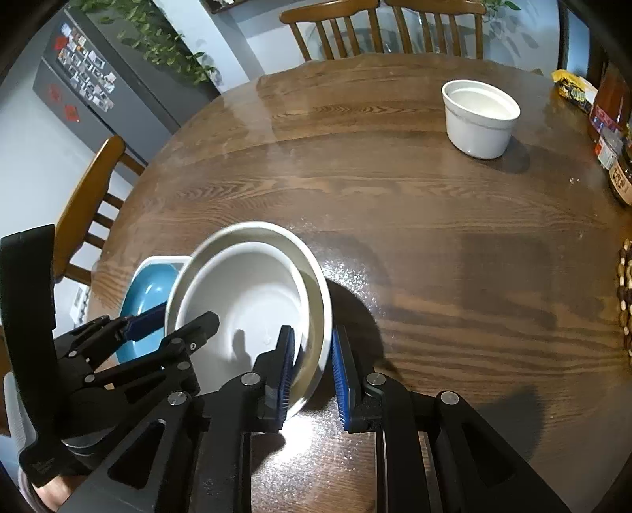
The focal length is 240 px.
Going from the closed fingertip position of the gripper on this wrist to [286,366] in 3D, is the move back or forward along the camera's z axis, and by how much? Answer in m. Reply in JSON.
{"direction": "back", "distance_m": 0.037}

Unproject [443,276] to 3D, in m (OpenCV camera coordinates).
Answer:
(0.100, 0.004, 0.170)

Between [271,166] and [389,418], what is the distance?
0.963 ft

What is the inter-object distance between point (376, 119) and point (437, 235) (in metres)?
0.185

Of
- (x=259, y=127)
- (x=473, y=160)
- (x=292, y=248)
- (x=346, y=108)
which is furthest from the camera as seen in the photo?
(x=259, y=127)

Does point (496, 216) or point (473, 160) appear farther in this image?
point (473, 160)

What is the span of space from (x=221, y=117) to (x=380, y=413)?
559 millimetres

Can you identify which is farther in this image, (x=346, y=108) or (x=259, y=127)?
(x=259, y=127)

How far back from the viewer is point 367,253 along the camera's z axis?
0.647 ft

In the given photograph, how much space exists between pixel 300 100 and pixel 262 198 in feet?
0.745

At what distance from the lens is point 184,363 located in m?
0.106

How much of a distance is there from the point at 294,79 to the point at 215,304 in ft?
1.578

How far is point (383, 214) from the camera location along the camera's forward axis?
0.207 metres

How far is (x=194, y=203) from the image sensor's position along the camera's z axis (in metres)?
0.310

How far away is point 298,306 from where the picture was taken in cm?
16.4

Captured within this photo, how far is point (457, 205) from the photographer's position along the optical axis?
0.612 feet

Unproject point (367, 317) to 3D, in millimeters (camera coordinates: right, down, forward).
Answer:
(40, 35, 177)

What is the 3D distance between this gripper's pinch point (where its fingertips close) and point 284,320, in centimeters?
4.5

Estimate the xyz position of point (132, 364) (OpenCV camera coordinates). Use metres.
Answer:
(-0.096, 0.049, 0.095)

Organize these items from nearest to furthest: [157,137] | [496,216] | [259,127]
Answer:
[496,216]
[259,127]
[157,137]

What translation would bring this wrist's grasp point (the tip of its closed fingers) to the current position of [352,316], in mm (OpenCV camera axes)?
(28, -2, 52)

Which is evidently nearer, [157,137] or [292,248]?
[292,248]

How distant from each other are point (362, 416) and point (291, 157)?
28.5 cm

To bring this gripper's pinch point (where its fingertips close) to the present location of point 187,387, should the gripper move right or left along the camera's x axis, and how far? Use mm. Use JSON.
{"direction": "left", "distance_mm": 62}

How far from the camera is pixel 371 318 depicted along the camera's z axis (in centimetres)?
17.6

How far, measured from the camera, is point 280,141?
301 mm

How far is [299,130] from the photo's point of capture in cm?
29.9
